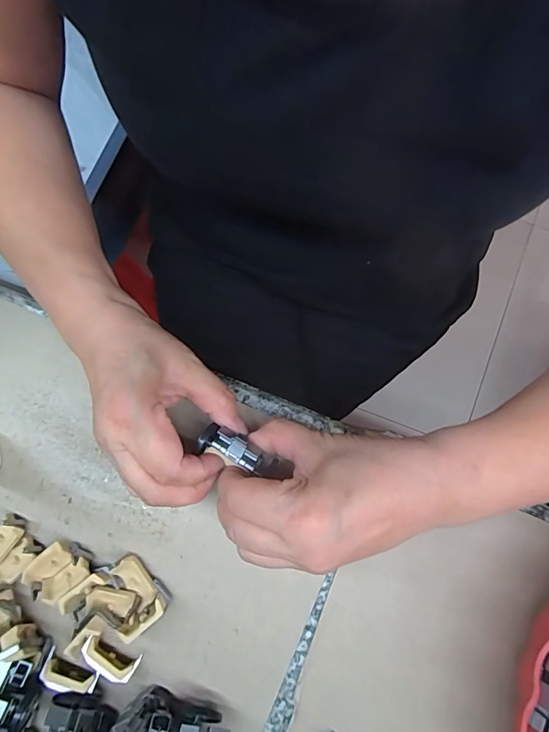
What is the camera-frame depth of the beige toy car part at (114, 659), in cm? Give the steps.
Opposite edges: (80, 648), (134, 672)
True span across the view ≈ 3.7 cm
Span in the image = sqrt((134 - 80)^2 + (672 - 648)^2) = 59 px
Focal length ≈ 410 px
Depth = focal length * true span / span in the image = 410 * 3.7 / 59 = 25.7 cm
